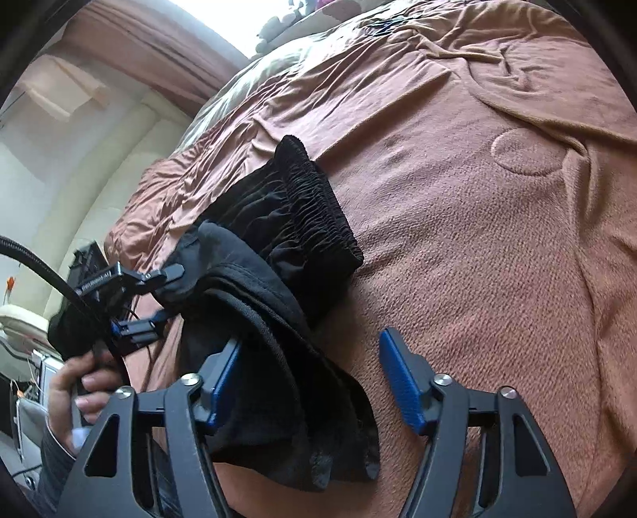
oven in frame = No.
elastic waistband position in the image = (319,203)
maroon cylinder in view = No.
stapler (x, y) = Not in view.
